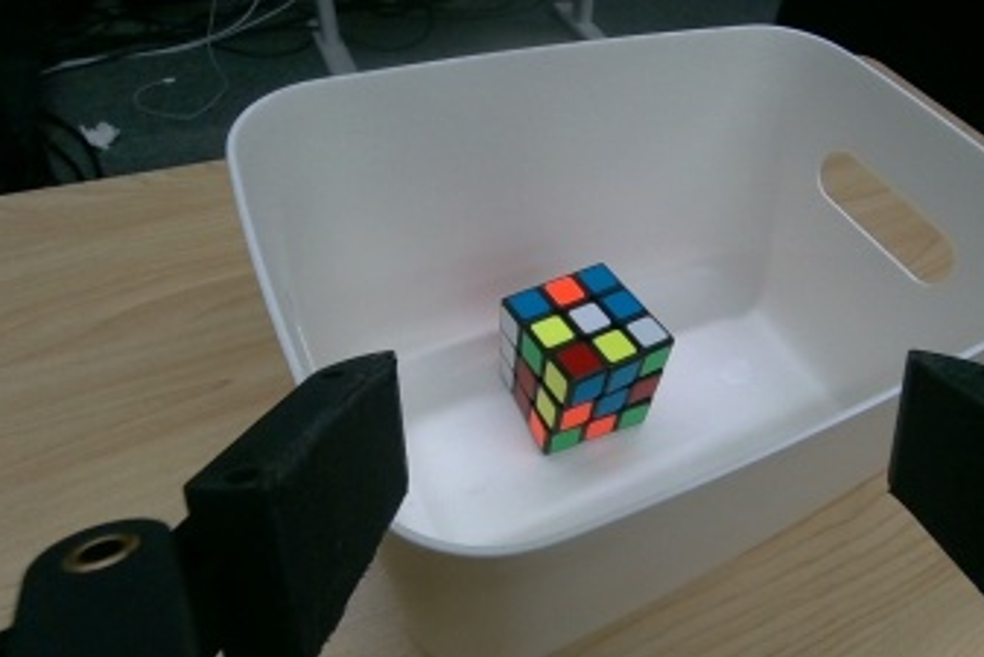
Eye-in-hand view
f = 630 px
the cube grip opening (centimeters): 8
